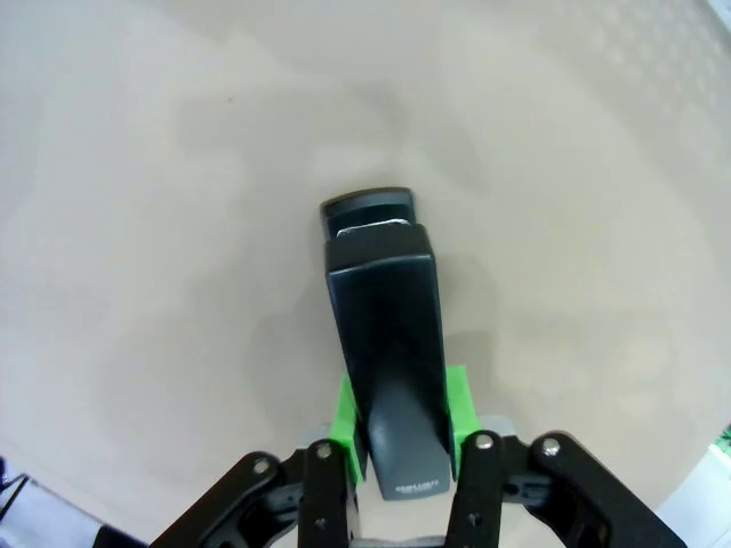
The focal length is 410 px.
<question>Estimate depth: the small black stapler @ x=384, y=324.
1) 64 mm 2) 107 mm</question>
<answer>2</answer>
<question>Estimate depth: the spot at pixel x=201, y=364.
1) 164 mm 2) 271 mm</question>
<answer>1</answer>
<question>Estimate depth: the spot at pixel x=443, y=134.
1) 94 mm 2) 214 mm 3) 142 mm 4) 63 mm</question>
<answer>3</answer>
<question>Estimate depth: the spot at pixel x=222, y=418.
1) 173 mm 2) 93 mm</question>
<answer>1</answer>
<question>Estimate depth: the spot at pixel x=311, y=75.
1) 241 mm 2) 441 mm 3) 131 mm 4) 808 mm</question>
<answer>3</answer>
